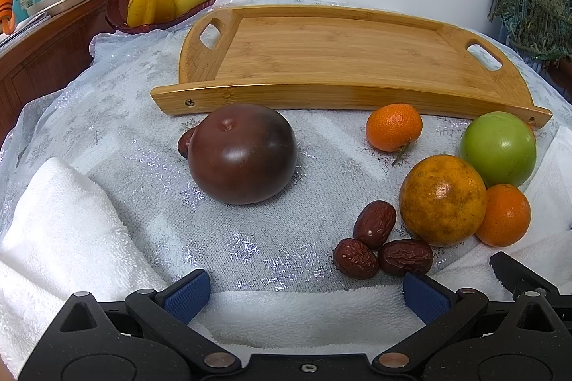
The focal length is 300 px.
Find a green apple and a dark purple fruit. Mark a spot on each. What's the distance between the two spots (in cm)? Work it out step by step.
Green apple: at (498, 149), depth: about 16.4 cm
Dark purple fruit: at (241, 153), depth: about 15.3 cm
Difference in the image plane: about 16.0 cm
Depth difference = 16.4 - 15.3 = 1.1 cm
Straight-line distance = sqrt(difference in the image plane^2 + depth difference^2) = sqrt(16.0^2 + 1.1^2) = 16.0 cm
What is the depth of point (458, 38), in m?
0.35
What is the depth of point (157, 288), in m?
0.13
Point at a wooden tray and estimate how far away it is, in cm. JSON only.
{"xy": [333, 51], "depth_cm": 29.3}
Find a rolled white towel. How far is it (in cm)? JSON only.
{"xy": [59, 213], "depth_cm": 12.7}
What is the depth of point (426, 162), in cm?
15.6
